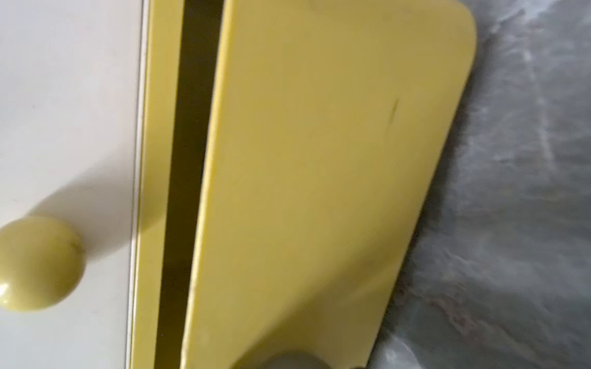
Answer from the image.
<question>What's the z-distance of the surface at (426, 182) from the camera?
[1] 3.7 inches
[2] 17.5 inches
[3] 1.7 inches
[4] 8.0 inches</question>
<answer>1</answer>
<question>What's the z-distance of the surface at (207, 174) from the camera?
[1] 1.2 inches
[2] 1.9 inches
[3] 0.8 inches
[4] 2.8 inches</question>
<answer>4</answer>
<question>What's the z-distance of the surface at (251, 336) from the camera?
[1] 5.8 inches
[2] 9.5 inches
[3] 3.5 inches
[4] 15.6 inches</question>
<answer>3</answer>
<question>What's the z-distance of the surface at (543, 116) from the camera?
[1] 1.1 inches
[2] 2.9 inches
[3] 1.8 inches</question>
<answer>2</answer>
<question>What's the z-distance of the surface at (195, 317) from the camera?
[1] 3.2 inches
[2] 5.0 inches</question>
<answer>1</answer>
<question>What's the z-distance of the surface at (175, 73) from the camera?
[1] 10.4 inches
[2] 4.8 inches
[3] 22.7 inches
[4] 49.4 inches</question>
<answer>2</answer>
